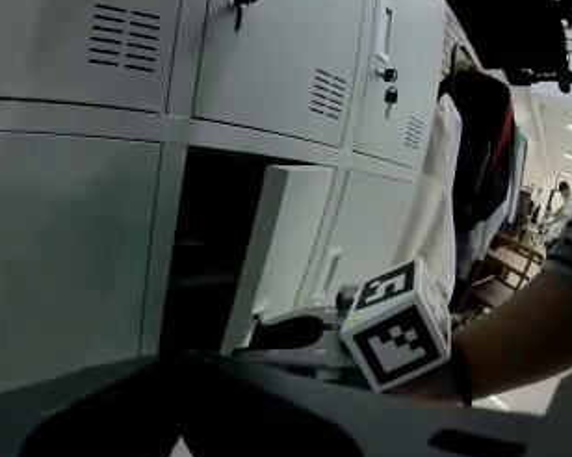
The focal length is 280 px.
depth of the lockers located at (65, 34)
6.5 inches
Can you tell me which is farther away, the spot at pixel (415, 93) or the spot at pixel (38, 12)?
The spot at pixel (415, 93)
Estimate depth: the spot at pixel (95, 216).
9.5 inches
Give the range difference of the spot at pixel (377, 251) relative to the spot at pixel (2, 106).
20.6 inches
Depth reading at the spot at pixel (400, 149)?
23.0 inches
